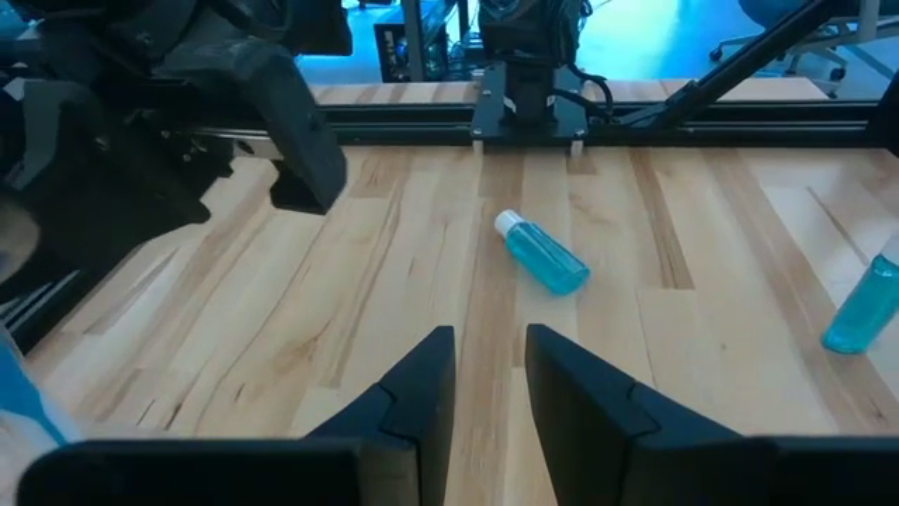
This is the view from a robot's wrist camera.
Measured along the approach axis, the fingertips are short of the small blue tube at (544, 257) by 22.7 cm.
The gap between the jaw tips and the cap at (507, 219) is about 27.9 cm.
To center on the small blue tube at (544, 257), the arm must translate right.
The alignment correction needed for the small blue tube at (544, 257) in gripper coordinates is 5.8 cm right and 6.2 cm down.
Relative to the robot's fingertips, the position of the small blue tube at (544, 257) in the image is higher.
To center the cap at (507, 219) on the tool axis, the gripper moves 3.5 cm right and 4.5 cm down.
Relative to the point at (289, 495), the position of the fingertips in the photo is higher.
